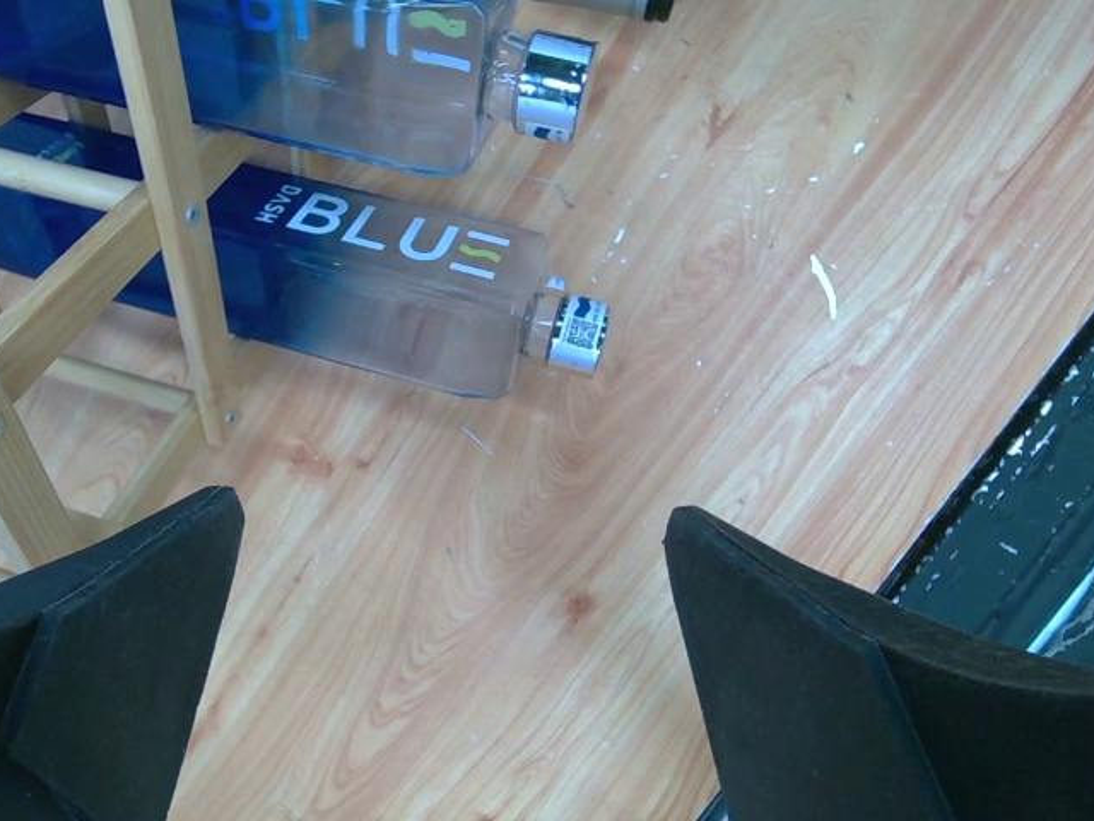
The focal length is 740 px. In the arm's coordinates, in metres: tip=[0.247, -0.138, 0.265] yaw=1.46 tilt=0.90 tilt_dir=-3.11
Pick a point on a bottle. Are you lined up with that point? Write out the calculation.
Bottle: pixel (383, 84)
Spot straight below the gripper: (538, 462)
Error right in the image ≈ -0.042 m
Error up in the image ≈ 0.132 m
Image right, in the arm's axes = (cos(yaw), sin(yaw)) = (cos(1.46), sin(1.46)) = (0.111, 0.994)
Image up, in the arm's axes = (-sin(yaw), cos(yaw)) = (-0.994, 0.111)
Move = error right * image right + error up * image up = -0.042 * (0.111, 0.994) + 0.132 * (-0.994, 0.111) = (-0.136, -0.027) m
New position = tip + move = (0.247, -0.138) + (-0.136, -0.027) = (0.111, -0.165) m
Distance to move = sqrt((-0.136)^2 + (-0.027)^2) = 0.139 m
Lined up (within 0.02 m)? 0.139 >= 0.02, so no
